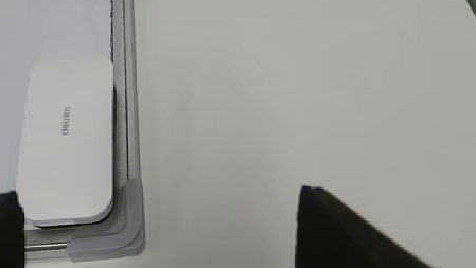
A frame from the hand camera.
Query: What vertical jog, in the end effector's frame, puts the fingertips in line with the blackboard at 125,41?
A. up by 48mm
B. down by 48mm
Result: B.
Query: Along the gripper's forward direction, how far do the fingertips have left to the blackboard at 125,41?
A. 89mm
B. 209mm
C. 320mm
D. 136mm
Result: C.
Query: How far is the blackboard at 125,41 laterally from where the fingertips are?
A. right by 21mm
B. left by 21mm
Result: B.
